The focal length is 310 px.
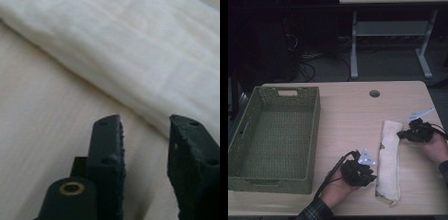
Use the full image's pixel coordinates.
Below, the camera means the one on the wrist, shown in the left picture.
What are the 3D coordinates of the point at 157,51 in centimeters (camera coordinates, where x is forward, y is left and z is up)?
(14.7, -2.3, 2.8)

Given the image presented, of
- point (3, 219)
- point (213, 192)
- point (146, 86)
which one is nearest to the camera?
point (213, 192)

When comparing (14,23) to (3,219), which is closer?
(3,219)

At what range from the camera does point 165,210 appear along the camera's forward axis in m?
0.122

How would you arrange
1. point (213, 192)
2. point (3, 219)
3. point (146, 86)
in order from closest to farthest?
1. point (213, 192)
2. point (3, 219)
3. point (146, 86)

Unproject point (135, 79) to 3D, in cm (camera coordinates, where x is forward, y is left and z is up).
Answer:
(13.9, -1.2, 1.4)

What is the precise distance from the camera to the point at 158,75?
141mm

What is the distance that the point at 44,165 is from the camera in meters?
0.126

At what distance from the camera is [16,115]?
135 mm

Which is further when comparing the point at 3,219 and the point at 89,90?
the point at 89,90

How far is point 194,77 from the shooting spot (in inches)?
5.31

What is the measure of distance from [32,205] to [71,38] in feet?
0.252

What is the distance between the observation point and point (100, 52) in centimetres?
14.3

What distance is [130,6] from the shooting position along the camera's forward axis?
156 millimetres

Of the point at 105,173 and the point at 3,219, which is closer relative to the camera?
the point at 105,173

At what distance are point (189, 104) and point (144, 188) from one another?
0.129 feet

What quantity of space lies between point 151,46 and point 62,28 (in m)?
0.044

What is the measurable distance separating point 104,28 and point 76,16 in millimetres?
15

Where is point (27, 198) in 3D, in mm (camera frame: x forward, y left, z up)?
(120, 33, -35)

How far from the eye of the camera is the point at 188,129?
0.295ft

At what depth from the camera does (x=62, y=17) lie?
14.9 cm

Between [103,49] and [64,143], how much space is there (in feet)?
0.155
